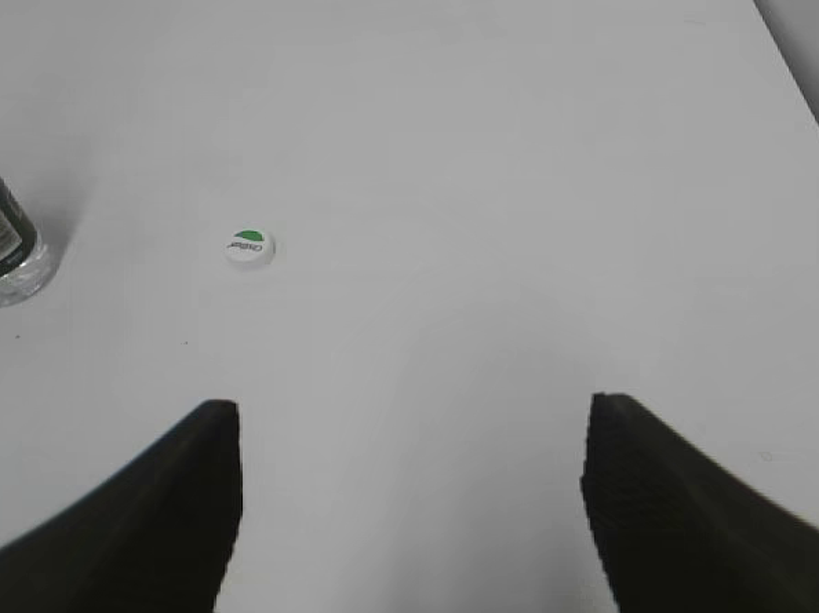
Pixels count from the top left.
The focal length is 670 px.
Where does the bottle sit laterally compared with the fingertips?
23.5 cm left

how far do the fingers have to go forward to get to the bottle
around 29.0 cm

